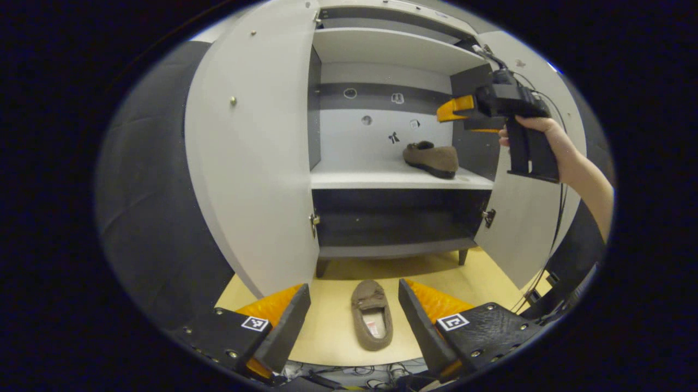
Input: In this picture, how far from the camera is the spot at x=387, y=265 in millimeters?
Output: 470 mm.
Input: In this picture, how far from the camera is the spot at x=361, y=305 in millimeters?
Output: 315 mm.
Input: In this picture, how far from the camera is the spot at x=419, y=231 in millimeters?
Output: 458 mm.
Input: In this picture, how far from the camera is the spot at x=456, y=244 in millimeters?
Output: 386 mm.
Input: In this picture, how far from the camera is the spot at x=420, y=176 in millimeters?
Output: 372 mm.
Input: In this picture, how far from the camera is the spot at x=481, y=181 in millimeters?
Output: 347 mm.
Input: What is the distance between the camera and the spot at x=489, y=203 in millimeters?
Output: 341 mm.
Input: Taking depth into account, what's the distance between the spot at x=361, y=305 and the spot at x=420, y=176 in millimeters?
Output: 356 mm.
